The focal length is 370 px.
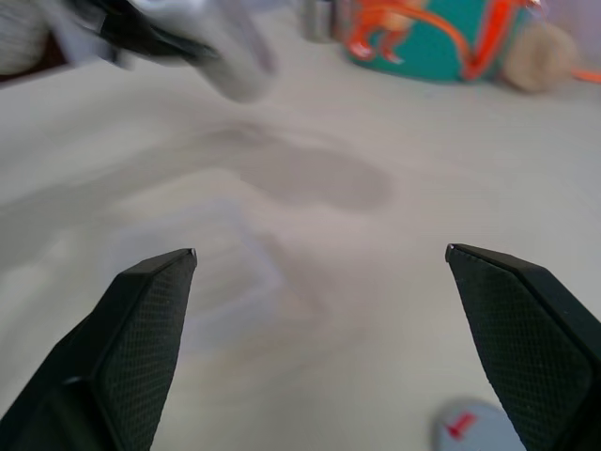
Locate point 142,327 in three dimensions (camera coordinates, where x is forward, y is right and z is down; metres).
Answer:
(0.068, -0.028, 0.019)

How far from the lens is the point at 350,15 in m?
0.563

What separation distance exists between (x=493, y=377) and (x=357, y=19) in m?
0.579

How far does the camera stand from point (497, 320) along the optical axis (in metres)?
0.079

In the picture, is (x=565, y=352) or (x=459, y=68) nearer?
(x=565, y=352)

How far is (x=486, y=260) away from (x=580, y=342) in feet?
0.094

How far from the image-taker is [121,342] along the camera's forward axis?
6.1 cm

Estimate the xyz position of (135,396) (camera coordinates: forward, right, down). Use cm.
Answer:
(6.4, -2.7, 3.0)

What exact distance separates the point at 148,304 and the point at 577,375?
7.5 centimetres

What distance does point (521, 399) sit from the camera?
70 mm

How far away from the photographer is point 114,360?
5.9cm

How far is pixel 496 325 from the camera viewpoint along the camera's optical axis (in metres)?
0.079

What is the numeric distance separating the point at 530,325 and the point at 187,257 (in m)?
0.078

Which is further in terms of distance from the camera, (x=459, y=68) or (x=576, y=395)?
(x=459, y=68)

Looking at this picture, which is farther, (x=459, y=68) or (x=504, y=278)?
(x=459, y=68)

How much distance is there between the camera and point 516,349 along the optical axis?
72 mm

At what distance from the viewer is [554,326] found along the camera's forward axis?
0.205 feet

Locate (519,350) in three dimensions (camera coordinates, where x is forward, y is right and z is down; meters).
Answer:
(0.071, 0.044, 0.025)

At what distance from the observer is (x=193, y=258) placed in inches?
4.09

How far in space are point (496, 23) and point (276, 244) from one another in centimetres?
41.4

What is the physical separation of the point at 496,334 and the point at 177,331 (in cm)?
7.2
